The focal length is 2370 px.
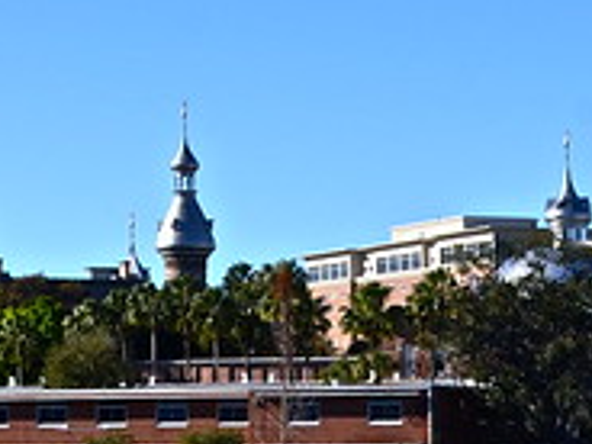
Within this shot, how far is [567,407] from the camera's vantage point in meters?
21.9

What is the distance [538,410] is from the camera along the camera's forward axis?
2063 centimetres

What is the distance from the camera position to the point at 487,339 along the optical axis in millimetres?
22290

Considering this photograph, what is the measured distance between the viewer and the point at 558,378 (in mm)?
22347

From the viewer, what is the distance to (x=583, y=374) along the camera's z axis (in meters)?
22.2
